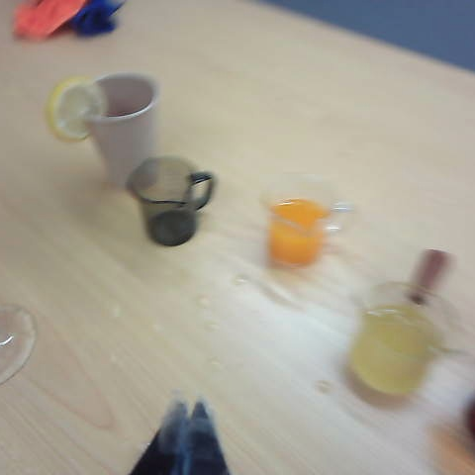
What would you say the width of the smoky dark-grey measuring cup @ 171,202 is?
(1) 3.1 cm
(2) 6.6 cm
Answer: (2) 6.6 cm
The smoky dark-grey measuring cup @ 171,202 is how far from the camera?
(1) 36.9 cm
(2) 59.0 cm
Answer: (1) 36.9 cm
